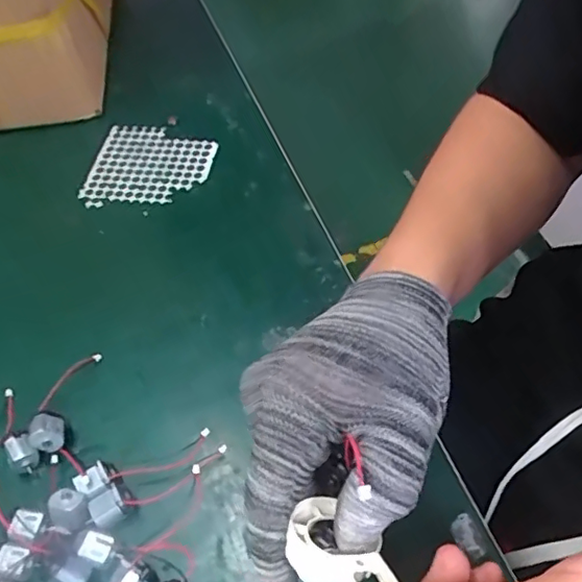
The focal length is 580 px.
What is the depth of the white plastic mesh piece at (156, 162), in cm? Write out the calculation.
Edge pixels: (91, 165), (213, 164)
Actual size ≈ 10.7 cm
Size in pixels = √((213 - 91)² + (165 - 164)²) = 122 px
Distance from the camera = focal length × actual size / size in pixels = 580 × 10.7 / 122 = 50.9 cm
